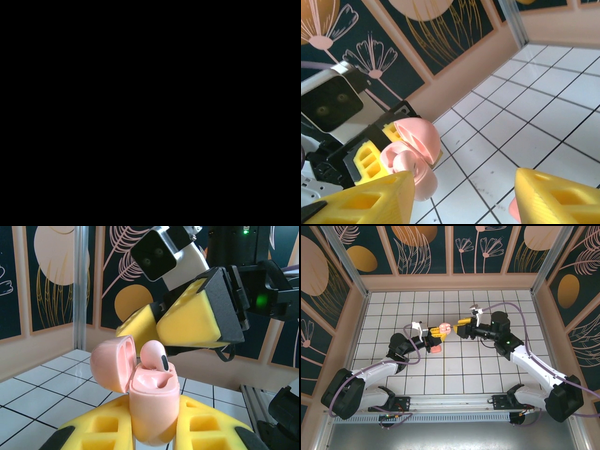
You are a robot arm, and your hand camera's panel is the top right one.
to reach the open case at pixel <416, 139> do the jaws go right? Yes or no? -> No
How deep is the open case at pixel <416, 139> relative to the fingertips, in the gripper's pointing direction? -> 2.8 centimetres
